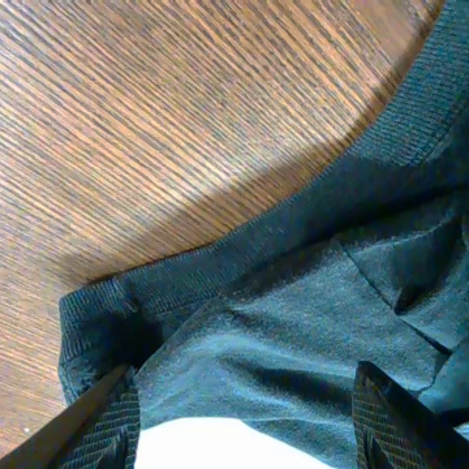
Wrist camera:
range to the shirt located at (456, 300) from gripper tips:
3.1 inches.
